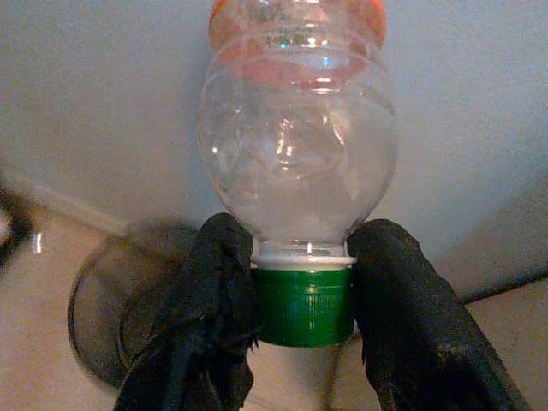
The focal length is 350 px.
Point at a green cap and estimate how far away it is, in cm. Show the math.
Pixel: (305, 306)
Edges: (260, 307), (351, 307)
Apparent span = 351 - 260 = 91 px
Real span ≈ 2.1 cm
Depth = focal length × real span / apparent span = 350 × 2.1 / 91 = 8.1 cm
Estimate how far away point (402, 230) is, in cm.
8.5
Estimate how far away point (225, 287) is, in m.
0.068
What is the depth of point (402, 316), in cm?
6.3
